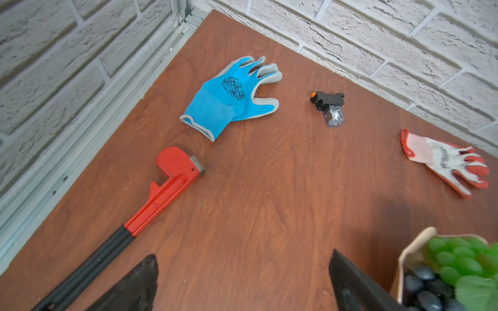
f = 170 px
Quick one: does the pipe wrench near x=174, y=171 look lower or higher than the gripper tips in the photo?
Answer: Higher.
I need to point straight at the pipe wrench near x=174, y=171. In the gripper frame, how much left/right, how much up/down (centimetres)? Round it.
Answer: 10 cm left / 3 cm down.
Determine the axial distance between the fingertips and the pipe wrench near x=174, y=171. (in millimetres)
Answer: 143 mm.
